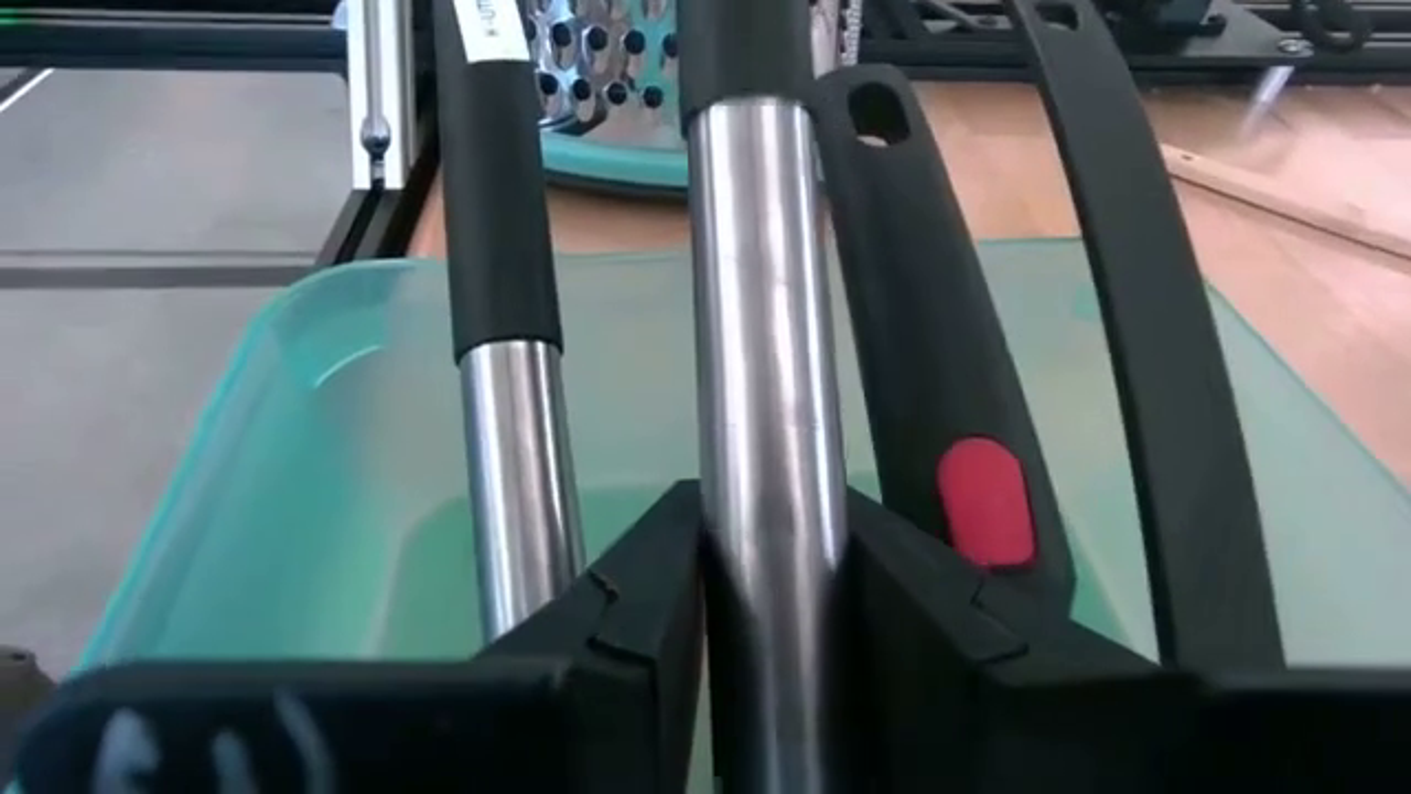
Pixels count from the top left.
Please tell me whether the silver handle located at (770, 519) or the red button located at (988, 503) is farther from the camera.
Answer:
red button
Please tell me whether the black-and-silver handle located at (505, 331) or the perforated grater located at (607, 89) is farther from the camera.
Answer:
perforated grater
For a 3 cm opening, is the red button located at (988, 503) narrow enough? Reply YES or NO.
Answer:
YES
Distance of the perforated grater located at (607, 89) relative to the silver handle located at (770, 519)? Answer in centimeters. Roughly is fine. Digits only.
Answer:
22
